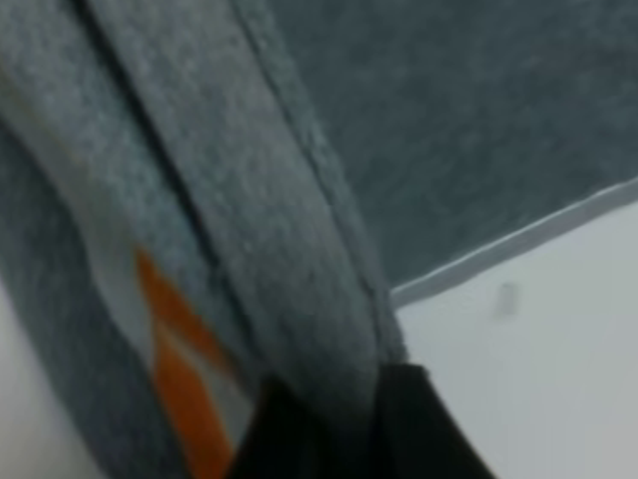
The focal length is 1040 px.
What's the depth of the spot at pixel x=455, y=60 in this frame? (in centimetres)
Somewhere near 23.2 cm.
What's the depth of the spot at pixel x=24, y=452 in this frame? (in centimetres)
Somewhere near 25.4 cm.
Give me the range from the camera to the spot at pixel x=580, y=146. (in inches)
It's about 9.6 in away.
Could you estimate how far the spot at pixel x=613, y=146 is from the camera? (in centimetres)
It's about 24.5 cm away.
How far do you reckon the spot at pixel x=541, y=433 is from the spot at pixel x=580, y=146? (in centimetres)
That's roughly 7.8 cm.
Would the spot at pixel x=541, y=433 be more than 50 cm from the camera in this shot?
nope
